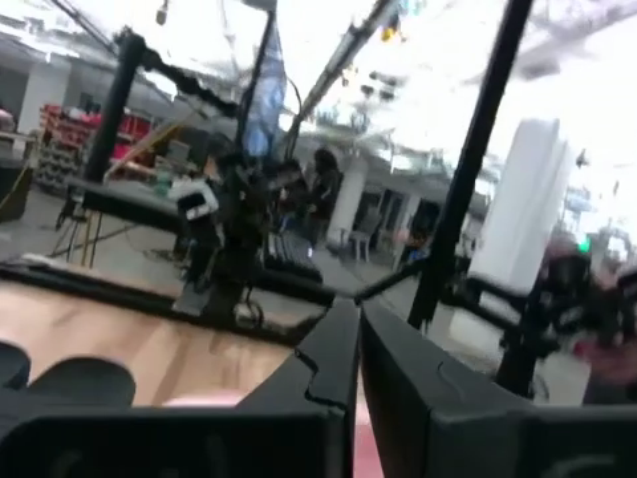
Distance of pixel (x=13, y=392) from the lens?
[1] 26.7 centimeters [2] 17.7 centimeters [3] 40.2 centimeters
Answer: [1] 26.7 centimeters
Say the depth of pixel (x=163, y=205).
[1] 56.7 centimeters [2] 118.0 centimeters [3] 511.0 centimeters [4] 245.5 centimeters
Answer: [2] 118.0 centimeters
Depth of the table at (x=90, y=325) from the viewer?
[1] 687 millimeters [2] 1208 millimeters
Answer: [1] 687 millimeters
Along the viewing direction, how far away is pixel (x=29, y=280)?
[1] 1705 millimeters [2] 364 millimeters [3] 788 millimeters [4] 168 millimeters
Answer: [3] 788 millimeters
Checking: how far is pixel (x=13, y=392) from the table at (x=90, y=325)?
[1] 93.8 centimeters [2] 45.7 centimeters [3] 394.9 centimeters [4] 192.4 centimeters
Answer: [2] 45.7 centimeters
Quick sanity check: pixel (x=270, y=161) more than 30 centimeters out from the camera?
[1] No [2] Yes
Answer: [2] Yes
